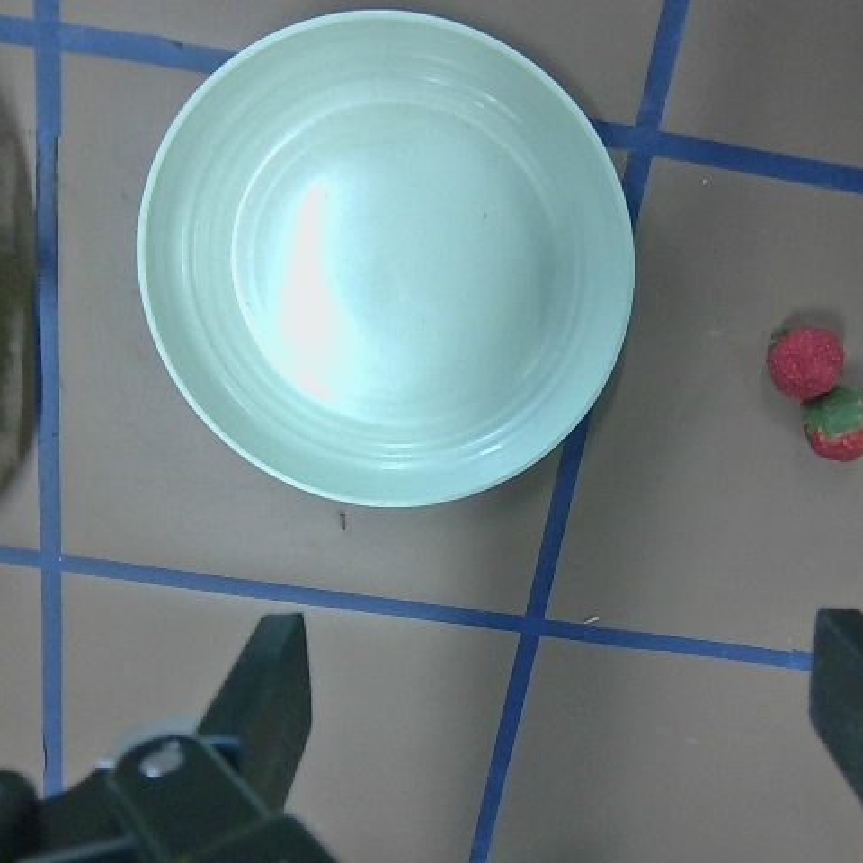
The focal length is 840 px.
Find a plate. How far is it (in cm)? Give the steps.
Pixel: (385, 252)
Endpoints: (139, 258), (633, 258)
Span in the image = 633 - 139 = 494 px
Physical span: about 19.7 cm
Distance = focal length * physical span / span in the image = 840 * 19.7 / 494 = 33.5 cm
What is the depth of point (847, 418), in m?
0.374
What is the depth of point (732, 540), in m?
0.416
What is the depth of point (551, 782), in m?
0.471
